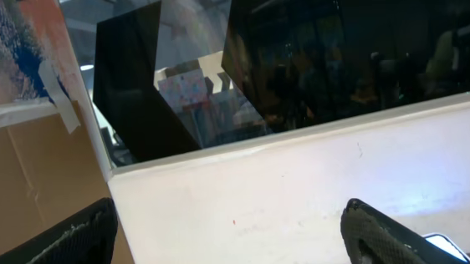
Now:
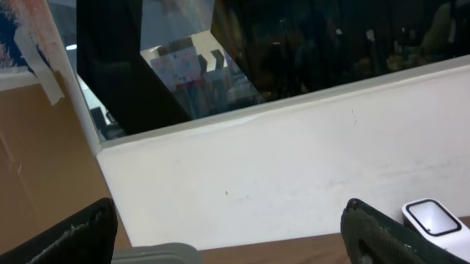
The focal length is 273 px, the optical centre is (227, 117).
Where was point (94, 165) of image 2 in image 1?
[106, 191]
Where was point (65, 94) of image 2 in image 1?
[81, 123]
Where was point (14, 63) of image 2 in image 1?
[37, 95]
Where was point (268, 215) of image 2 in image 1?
[275, 245]
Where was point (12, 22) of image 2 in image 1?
[38, 56]
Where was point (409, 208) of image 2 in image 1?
hidden
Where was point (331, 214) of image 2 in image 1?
[338, 246]
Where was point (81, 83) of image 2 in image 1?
[96, 111]
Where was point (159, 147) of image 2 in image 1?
[169, 175]
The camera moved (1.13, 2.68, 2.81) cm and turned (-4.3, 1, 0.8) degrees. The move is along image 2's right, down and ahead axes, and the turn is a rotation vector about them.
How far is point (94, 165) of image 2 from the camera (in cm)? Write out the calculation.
Same point in image 1: (106, 191)
Lens distortion: small
Corrected for the turn = (106, 191) rotated by (4.3, -1, -0.8) degrees = (103, 172)
Shift in x = 103 - 94 = 9 px, too small to triangulate
Depth by eye ~ 78.8 cm
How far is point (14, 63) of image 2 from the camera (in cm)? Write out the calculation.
Same point in image 1: (37, 95)
Lens distortion: small
Corrected for the turn = (37, 95) rotated by (4.3, -1, -0.8) degrees = (28, 77)
Shift in x = 28 - 14 = 14 px
Pixels from centre = 28 - 227 = -199 px
Depth = (focal length * move right - pixels from centre * move ahead) / shift = (273 * 1.13 - (-199) * 2.81) / 14 = (308.49 - (-559.19)) / 14 = 867.68 / 14 = 62.0 cm
